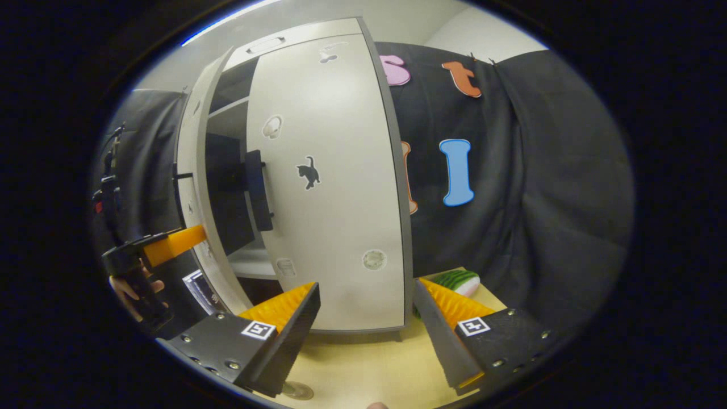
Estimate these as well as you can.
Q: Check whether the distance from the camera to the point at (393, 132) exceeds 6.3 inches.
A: Yes.
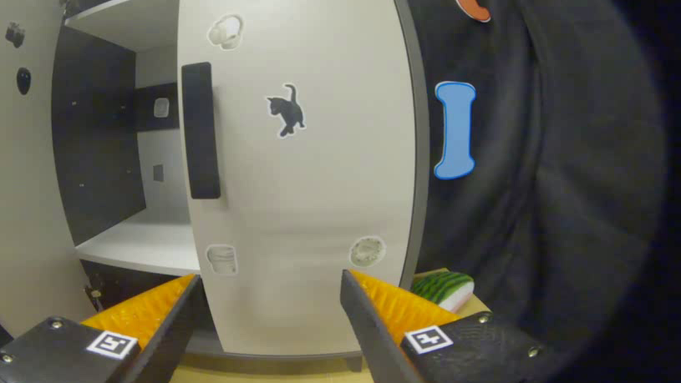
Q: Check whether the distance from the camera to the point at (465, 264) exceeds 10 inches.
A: Yes.
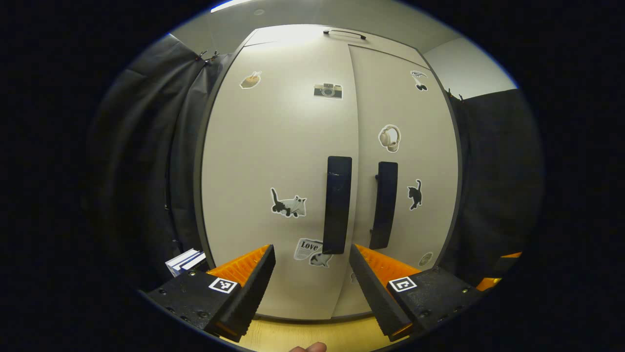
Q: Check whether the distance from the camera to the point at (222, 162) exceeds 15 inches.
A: No.
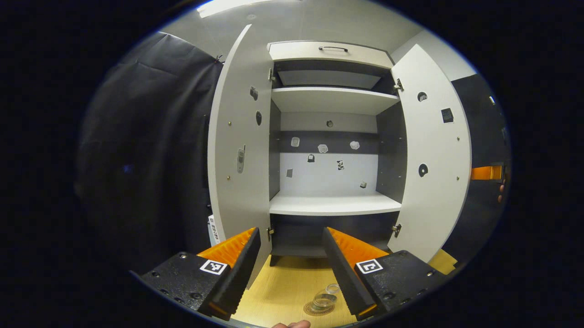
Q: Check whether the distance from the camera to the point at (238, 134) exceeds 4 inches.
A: Yes.
